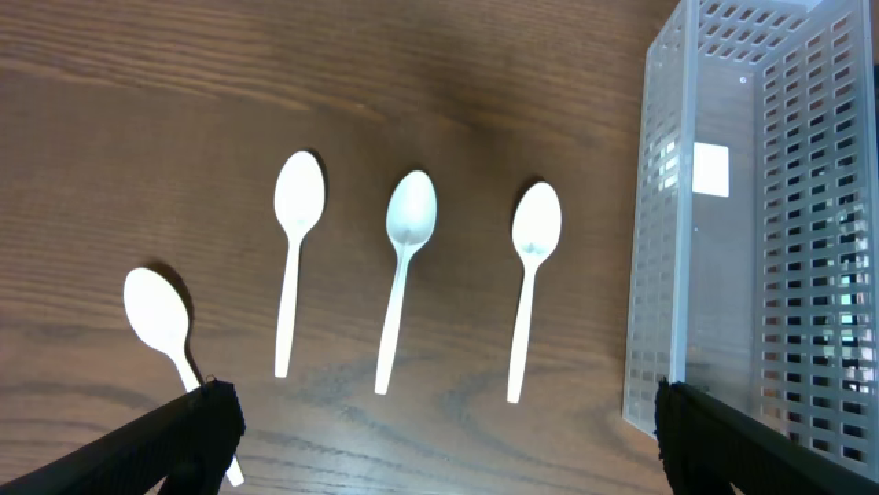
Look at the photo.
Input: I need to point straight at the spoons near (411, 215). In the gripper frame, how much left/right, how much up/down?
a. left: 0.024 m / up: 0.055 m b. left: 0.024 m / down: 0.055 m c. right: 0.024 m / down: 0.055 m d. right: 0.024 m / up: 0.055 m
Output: b
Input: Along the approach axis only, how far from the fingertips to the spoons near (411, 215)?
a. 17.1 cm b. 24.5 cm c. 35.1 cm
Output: b
